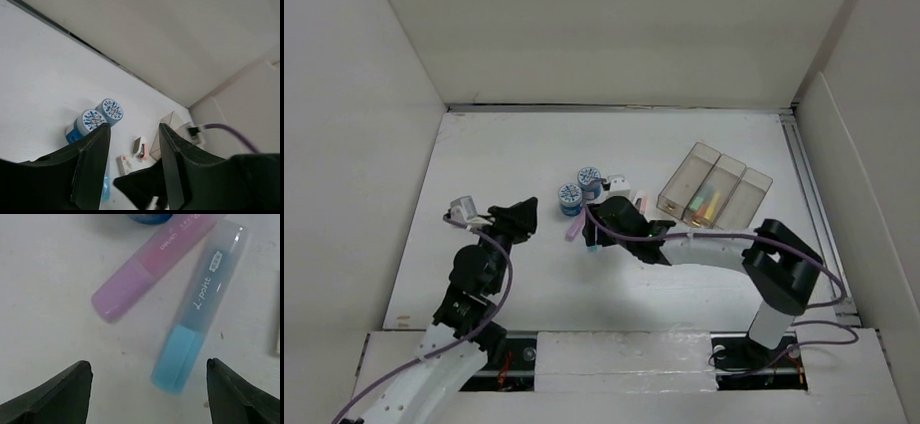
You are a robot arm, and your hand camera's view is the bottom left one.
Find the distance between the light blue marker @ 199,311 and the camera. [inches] 7.8 in, roughly.
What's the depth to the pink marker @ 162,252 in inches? Its depth is about 8.1 in.
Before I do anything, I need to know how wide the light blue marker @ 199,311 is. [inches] Approximately 0.9 in.
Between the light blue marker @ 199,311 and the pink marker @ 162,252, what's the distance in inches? Roughly 1.8 in.
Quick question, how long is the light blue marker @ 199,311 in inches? 4.6 in or so.
